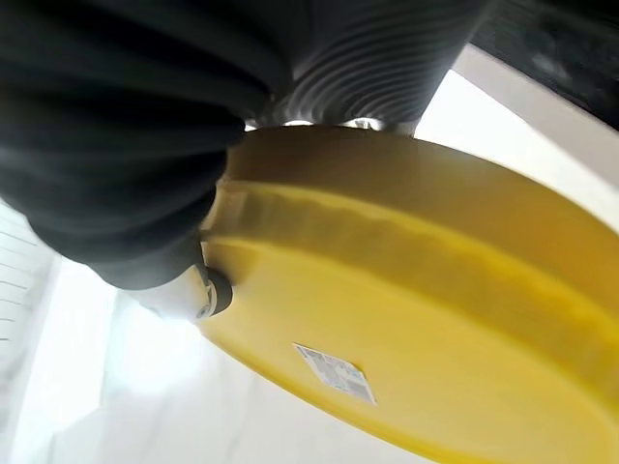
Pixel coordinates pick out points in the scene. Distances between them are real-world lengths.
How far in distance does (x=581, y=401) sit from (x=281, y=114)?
111 millimetres

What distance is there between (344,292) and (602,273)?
63mm

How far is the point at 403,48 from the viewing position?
0.217 feet

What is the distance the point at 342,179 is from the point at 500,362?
70 mm

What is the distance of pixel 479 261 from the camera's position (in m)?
0.07

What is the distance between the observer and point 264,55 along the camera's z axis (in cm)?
5.5

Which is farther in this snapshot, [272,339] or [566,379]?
[272,339]

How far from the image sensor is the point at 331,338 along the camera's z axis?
0.13 meters

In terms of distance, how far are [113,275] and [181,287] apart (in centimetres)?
1.7

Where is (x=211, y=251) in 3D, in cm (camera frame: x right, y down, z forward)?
(-2.8, 0.2, 10.4)

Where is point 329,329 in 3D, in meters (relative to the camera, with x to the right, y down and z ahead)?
(0.014, 0.033, 0.122)

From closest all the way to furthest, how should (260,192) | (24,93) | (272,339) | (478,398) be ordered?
(24,93) → (260,192) → (478,398) → (272,339)

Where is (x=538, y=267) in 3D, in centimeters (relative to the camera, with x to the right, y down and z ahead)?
(5.6, 0.5, 6.9)

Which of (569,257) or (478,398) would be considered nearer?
(569,257)

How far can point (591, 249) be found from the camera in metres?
0.07

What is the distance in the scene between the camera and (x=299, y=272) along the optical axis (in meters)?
0.09

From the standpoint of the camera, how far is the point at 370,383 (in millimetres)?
152

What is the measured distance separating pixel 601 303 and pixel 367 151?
0.219ft

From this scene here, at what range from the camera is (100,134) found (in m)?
0.05

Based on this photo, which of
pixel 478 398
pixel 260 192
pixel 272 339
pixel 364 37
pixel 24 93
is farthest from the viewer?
pixel 272 339

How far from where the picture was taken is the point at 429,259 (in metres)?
0.07

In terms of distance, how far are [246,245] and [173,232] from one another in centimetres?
2.5

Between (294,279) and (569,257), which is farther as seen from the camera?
(294,279)
